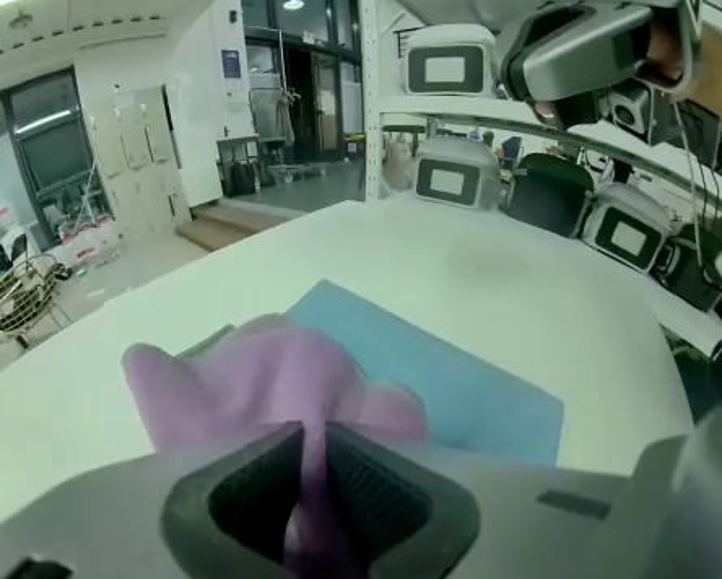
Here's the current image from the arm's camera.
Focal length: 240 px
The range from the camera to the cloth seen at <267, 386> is 11cm.
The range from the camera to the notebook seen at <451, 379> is 15cm.
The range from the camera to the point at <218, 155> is 273cm.
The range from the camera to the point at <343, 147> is 529cm.
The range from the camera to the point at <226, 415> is 10cm.
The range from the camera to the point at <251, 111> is 319cm.
